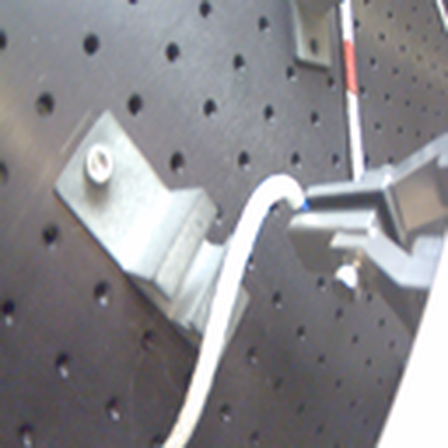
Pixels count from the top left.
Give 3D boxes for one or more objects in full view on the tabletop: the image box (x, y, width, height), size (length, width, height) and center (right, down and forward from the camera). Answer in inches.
- silver metal bracket: [56, 112, 172, 231], [2.8, 1.2, 1.1], [-0.9, 0.1, 5.0] in

